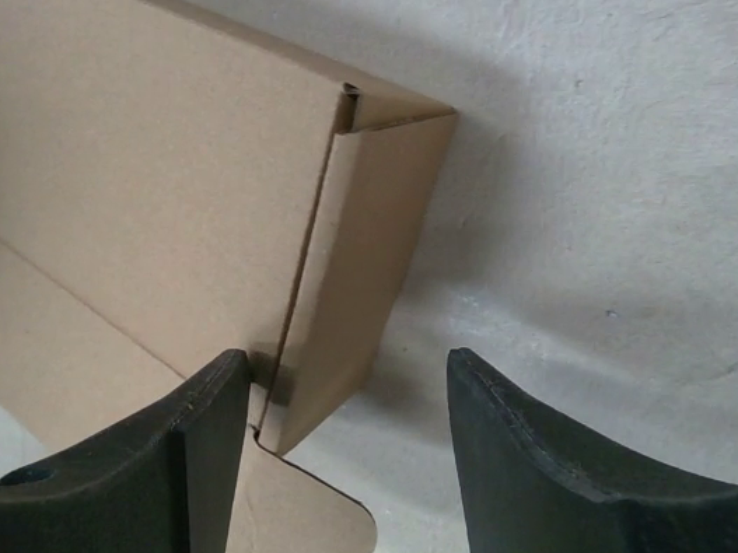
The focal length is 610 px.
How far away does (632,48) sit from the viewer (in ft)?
0.44

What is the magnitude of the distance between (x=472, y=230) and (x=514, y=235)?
0.038 feet

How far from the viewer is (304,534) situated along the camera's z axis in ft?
0.51

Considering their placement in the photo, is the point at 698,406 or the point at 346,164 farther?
the point at 698,406

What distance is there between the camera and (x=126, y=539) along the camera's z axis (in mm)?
67

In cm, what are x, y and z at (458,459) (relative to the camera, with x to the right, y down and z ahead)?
(2.0, 4.1, 13.3)

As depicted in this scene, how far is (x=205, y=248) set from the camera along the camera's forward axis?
0.476 ft

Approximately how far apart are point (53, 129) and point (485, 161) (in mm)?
116

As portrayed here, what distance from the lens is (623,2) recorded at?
0.13m

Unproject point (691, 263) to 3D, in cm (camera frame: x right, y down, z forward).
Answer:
(7.3, -0.3, 14.0)

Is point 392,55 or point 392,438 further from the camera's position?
point 392,438

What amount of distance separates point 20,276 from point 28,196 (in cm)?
2.8

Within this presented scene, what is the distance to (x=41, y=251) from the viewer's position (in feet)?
0.59

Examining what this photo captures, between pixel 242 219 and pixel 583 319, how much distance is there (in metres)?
0.09

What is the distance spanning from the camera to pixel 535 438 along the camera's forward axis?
8.9 cm

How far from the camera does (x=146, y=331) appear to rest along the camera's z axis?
164 millimetres

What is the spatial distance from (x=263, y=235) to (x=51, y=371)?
10.4 centimetres

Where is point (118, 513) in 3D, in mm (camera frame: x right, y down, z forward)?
(-28, 26, 65)

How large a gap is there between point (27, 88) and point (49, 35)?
0.061 ft

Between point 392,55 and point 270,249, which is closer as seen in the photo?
point 270,249

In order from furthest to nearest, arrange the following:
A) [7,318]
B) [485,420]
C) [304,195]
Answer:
[7,318]
[304,195]
[485,420]

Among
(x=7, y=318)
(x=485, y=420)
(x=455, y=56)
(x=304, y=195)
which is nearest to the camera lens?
(x=485, y=420)

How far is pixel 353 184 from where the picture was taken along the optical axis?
0.12 m
